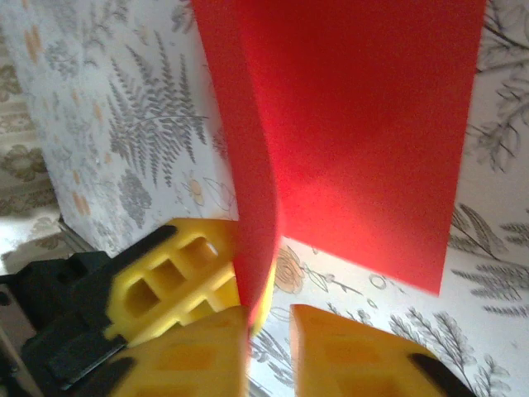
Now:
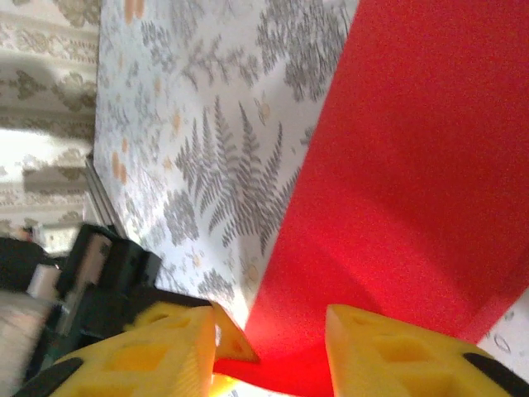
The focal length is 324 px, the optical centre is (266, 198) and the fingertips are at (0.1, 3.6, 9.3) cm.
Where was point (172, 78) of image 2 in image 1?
[80, 77]
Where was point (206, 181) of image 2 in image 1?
[135, 141]
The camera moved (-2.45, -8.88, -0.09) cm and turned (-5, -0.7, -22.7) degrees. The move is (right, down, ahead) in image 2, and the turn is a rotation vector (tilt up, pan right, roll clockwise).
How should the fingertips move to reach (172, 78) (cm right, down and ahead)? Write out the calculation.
Same point in image 1: (80, 77)
Lens distortion: small
Without the rotation = (80, 77) rotated by (5, 0.7, 22.7) degrees = (146, -20)
Disparity in y = -20 - 78 = -98 px
Pixels from centre = -20 - 198 = -218 px
Depth = (focal length * move down - pixels from centre * move ahead) / disparity = (324 * (-8.88) - (-218) * (-0.09)) / (-98) = (-2877.12 - 19.62) / (-98) = -2896.74 / (-98) = 29.6 cm
Right of the camera = (x - centre x) * depth / focal length = (172 - 266) * 29.6 / 324 = -8.6 cm
Down from the camera = (y - centre y) * depth / focal length = (78 - 198) * 29.6 / 324 = -11.0 cm
Offset = (right, down, depth) - fingertips = (-8.6, -11.0, 29.6) - (0.1, 3.6, 9.3) = (-8.7, -14.6, 20.3) cm
Between the fingers? no
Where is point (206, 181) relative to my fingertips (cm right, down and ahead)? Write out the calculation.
Same point in image 1: (135, 141)
Lens distortion: small
Without the rotation = (135, 141) rotated by (5, 0.7, 22.7) degrees = (175, 66)
Disparity in y = 66 - 181 = -115 px
Pixels from centre = 66 - 198 = -132 px
Depth = (focal length * move down - pixels from centre * move ahead) / disparity = (324 * (-8.88) - (-132) * (-0.09)) / (-115) = (-2877.12 - 11.88) / (-115) = -2889 / (-115) = 25.1 cm
Right of the camera = (x - centre x) * depth / focal length = (206 - 266) * 25.1 / 324 = -4.6 cm
Down from the camera = (y - centre y) * depth / focal length = (181 - 198) * 25.1 / 324 = -1.3 cm
Offset = (right, down, depth) - fingertips = (-4.6, -1.3, 25.1) - (0.1, 3.6, 9.3) = (-4.7, -4.9, 15.8) cm
Between the fingers? no
